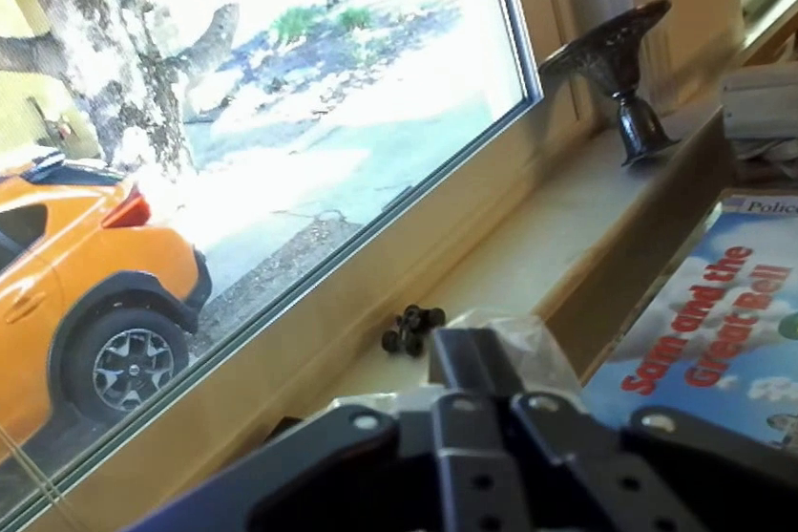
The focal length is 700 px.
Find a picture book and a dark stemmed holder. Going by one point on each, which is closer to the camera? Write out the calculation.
Picture book: pixel (747, 334), depth ≈ 35.2 cm
Dark stemmed holder: pixel (636, 124), depth ≈ 48.6 cm
Comparison: 35.2 < 48.6
Answer: picture book
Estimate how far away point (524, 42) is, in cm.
51.9
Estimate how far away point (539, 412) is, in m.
0.12
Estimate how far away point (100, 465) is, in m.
0.35
